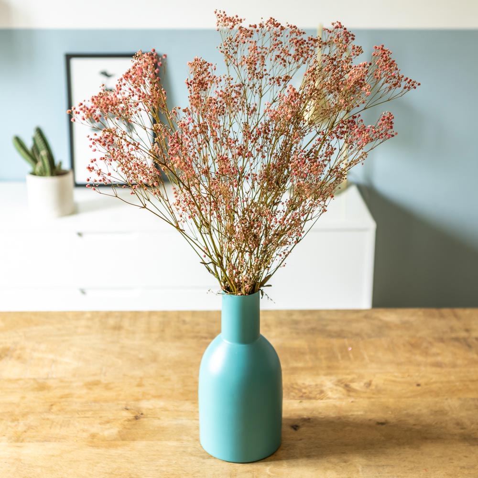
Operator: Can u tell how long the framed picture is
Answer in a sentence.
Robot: Measured end to end, the framed picture is approximately 40 centimeters.
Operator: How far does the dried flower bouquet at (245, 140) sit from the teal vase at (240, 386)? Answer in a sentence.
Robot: The straight-line distance between the teal vase at (240, 386) and the dried flower bouquet at (245, 140) is 38 centimeters.
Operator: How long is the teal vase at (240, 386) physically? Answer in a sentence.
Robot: End to end, the teal vase at (240, 386) spans about 26 centimeters.
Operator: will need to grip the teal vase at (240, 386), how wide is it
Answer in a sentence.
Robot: The teal vase at (240, 386) is roughly 13 centimeters across.
